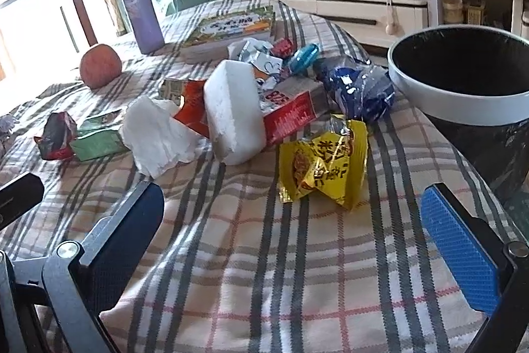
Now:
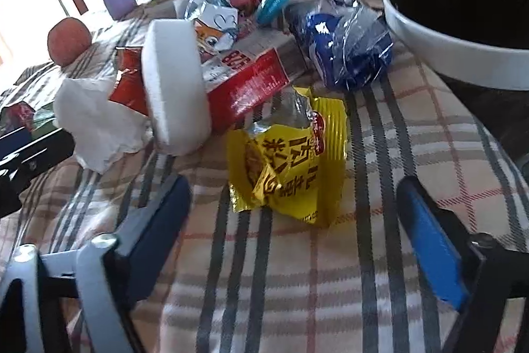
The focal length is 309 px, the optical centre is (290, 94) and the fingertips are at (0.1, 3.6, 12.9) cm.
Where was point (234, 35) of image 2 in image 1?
[277, 78]
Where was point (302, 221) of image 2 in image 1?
[334, 202]
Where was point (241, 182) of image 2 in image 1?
[288, 180]
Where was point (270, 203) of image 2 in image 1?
[318, 186]
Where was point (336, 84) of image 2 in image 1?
[355, 117]
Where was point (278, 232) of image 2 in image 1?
[314, 215]
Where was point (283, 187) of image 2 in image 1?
[329, 172]
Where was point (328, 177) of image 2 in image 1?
[353, 173]
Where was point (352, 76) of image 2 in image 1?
[365, 113]
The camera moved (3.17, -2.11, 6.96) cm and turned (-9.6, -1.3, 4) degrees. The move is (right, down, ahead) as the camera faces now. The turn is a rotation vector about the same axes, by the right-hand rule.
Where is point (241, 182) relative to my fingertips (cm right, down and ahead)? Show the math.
Match in image 1: (288, 180)
Lens distortion: small
With the camera's turn undone = (288, 180) rotated by (9.6, 1.3, -4) degrees = (299, 126)
Parallax in x = 299 − 241 = 58 px
Pixels from centre = 299 − 290 = 9 px
Depth = (focal length × move right − pixels from centre × move ahead) / parallax = (309 × 3.17 − 9 × 6.96) / 58 = (979.53 − 62.64) / 58 = 916.89 / 58 = 15.8 cm
Right of the camera ≈ -2.6 cm
Down from the camera ≈ 4.7 cm
Offset = (right, down, depth) − fingertips = (-2.6, 4.7, 15.8) − (0.1, 3.6, 12.9) = (-2.7, 1.1, 2.9) cm
Between the fingers? no
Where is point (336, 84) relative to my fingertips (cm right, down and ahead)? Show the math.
Match in image 1: (355, 117)
Lens distortion: too large to triangulate
Depth by eye ≈ 20.8 cm
Right of the camera = (x − centre x) × depth / focal length = (336 − 290) × 20.8 / 309 = 3.1 cm
Down from the camera = (y − centre y) × depth / focal length = (84 − 94) × 20.8 / 309 = -0.7 cm
Offset = (right, down, depth) − fingertips = (3.1, -0.7, 20.8) − (0.1, 3.6, 12.9) = (3.0, -4.3, 7.9) cm
Between the fingers? no
